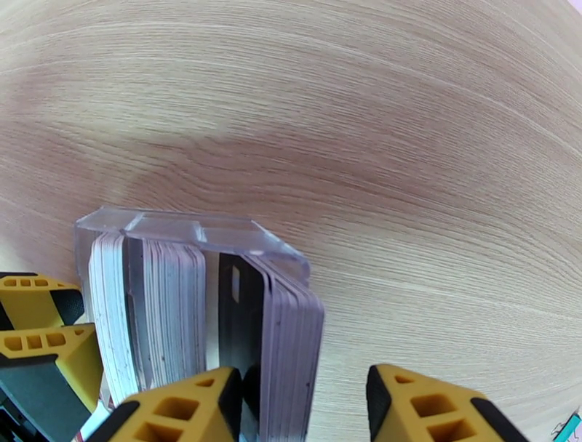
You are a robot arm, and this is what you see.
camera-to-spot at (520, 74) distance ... 14.2cm
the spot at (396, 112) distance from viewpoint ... 14.4cm
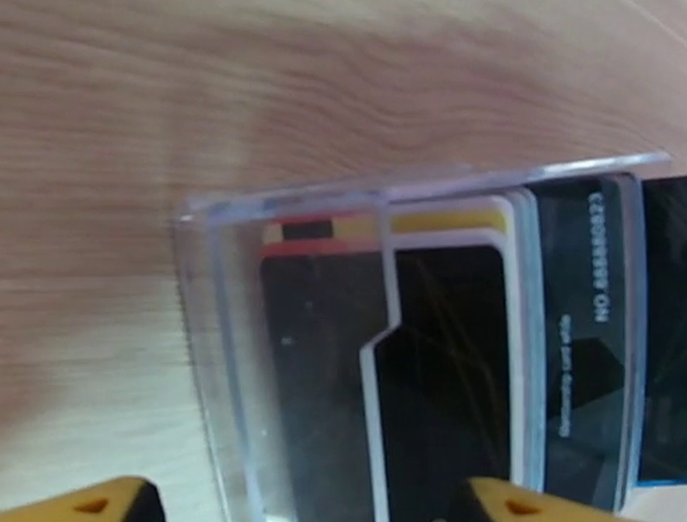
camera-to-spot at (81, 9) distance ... 10.5cm
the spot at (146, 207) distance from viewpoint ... 11.8cm
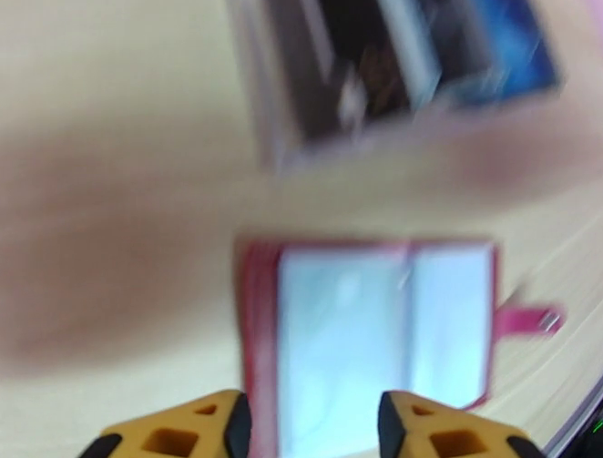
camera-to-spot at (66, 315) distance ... 12.0cm
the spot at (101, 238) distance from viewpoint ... 12.7cm
